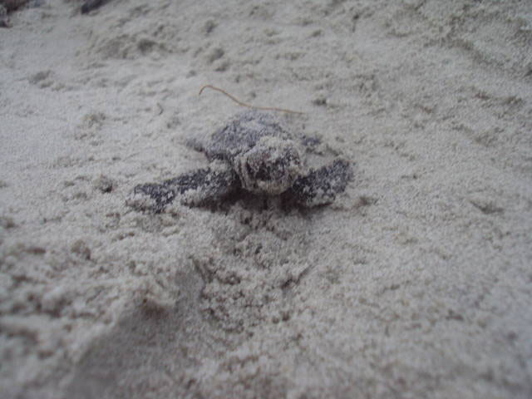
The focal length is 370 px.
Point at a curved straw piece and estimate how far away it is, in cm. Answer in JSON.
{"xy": [247, 105], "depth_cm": 15.0}
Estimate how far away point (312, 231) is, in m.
0.107
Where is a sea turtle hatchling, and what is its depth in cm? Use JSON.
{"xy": [248, 169], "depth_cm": 10.7}
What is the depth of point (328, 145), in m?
0.129
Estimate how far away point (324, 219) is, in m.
0.109
